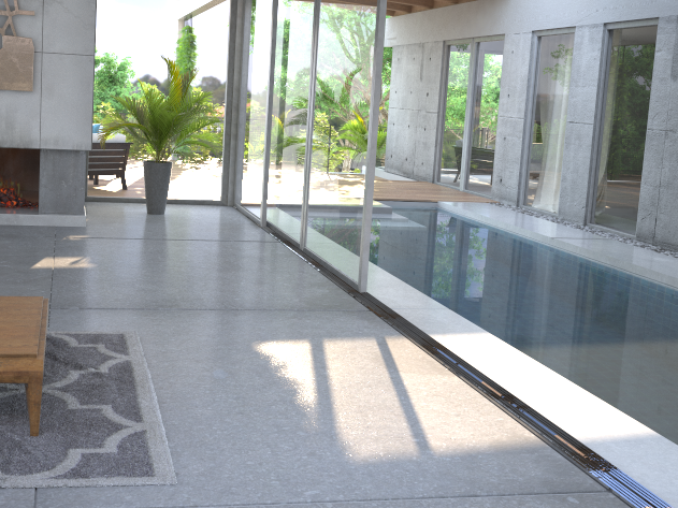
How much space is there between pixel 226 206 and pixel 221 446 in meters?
8.09

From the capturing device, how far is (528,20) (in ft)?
44.3

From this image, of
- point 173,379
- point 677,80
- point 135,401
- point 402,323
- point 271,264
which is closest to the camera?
point 135,401

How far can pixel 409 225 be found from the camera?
38.4 ft

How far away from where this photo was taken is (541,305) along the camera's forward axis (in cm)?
748

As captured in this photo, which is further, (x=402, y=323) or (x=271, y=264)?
(x=271, y=264)

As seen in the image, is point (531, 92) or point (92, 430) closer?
point (92, 430)

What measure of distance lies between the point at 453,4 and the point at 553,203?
497 centimetres

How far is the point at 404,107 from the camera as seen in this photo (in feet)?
59.9

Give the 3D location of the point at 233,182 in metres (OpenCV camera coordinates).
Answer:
(-1.32, -0.91, 11.90)

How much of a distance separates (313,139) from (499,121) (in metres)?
6.42

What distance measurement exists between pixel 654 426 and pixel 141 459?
8.37 feet

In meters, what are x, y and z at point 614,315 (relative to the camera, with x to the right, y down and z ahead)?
(2.05, 0.45, 7.32)

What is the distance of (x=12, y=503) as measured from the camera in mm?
3234

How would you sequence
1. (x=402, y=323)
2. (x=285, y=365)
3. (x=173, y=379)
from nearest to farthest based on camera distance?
(x=173, y=379), (x=285, y=365), (x=402, y=323)

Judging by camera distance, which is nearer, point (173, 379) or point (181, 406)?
point (181, 406)

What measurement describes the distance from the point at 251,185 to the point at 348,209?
3.54 meters

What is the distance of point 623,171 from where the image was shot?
11.4m

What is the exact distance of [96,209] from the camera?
35.3ft

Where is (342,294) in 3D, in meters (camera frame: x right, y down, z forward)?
(0.02, 0.30, 7.05)

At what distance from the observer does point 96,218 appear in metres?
10.1

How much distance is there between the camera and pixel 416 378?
508 centimetres

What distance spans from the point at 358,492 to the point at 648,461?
135 cm
